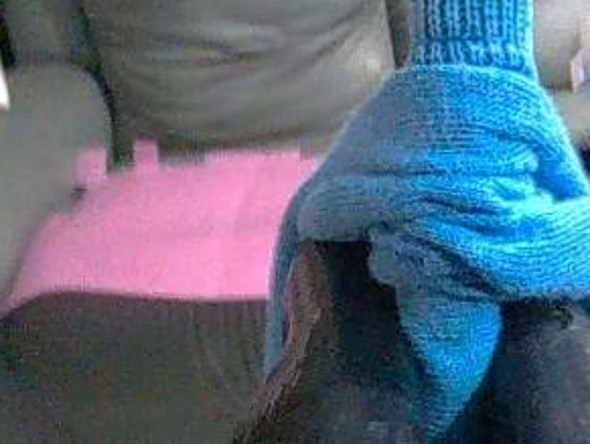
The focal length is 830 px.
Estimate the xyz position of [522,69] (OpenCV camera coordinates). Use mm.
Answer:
(22, -15, 79)

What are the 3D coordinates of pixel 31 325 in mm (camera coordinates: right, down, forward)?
(-316, 125, 1023)

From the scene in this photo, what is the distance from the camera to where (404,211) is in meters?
0.075

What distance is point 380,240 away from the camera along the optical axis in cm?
7.7

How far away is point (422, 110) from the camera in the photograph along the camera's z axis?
78mm

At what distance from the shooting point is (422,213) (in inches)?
2.91

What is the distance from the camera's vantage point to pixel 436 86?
0.077 meters

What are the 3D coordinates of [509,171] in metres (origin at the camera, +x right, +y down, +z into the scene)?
(0.020, -0.005, 0.074)

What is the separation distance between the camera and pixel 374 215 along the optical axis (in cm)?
7.8

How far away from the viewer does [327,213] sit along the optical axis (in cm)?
8.4

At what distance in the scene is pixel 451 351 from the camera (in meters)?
0.070

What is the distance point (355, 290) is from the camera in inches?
2.99
